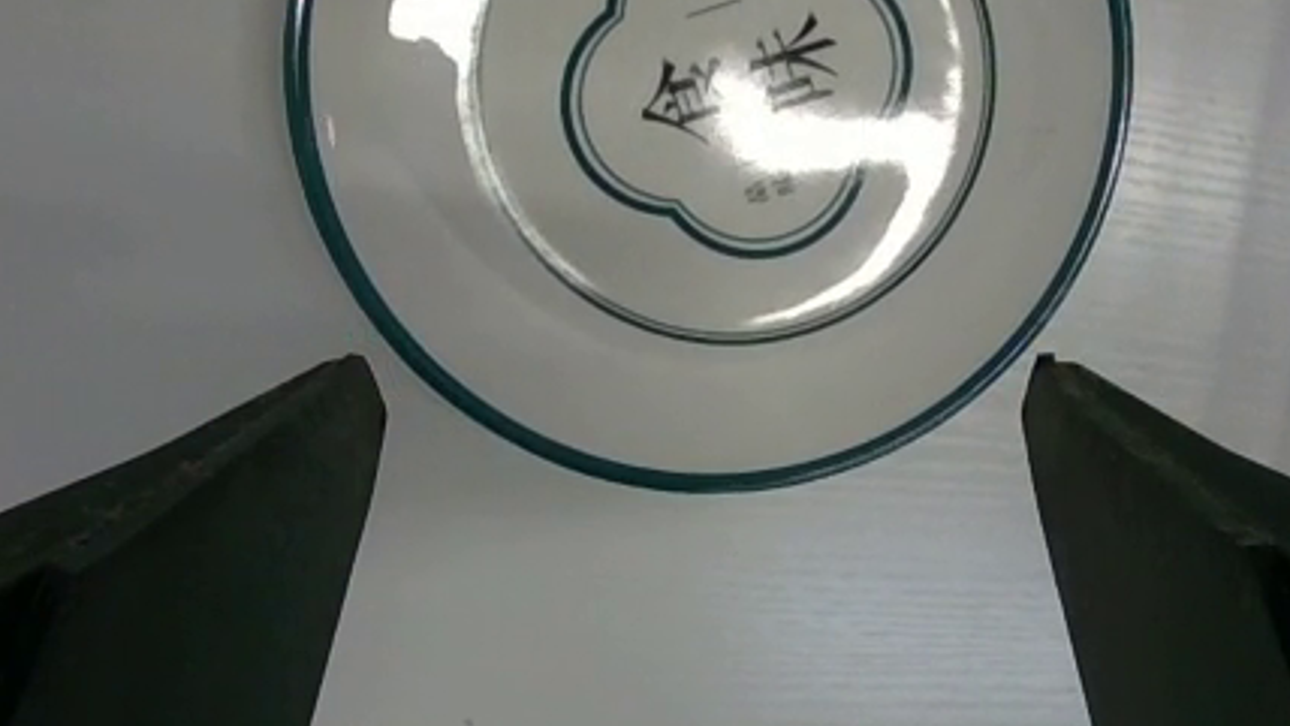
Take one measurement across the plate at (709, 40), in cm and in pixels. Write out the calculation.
True span ≈ 18.5 cm
Edges: (287, 58), (1128, 58)
Span in pixels = 1128 - 287 = 841 px
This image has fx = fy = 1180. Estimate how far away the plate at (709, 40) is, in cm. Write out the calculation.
Distance from the camera = focal length × true span / span in pixels = 1180 × 18.5 / 841 = 26.0 cm
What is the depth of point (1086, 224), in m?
0.274
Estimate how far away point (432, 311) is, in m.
0.259
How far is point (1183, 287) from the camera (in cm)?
28.9
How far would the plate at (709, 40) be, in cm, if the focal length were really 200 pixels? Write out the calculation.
Distance from the camera = focal length × true span / span in pixels = 200 × 18.5 / 841 = 4.4 cm
